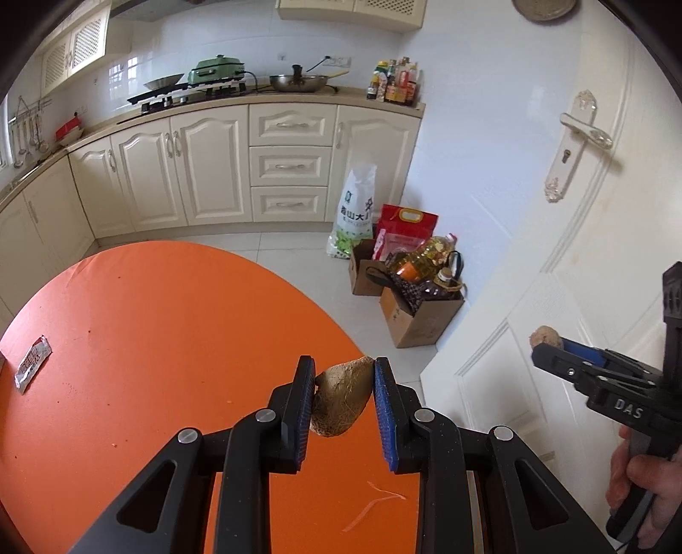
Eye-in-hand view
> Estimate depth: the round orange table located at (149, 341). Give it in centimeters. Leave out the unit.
18.8
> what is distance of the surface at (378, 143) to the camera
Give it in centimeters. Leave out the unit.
115.4
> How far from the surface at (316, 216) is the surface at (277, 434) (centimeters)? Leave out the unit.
145.5
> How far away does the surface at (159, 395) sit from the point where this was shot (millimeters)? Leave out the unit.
160
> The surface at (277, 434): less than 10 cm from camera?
yep
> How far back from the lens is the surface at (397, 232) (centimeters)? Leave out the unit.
108.5
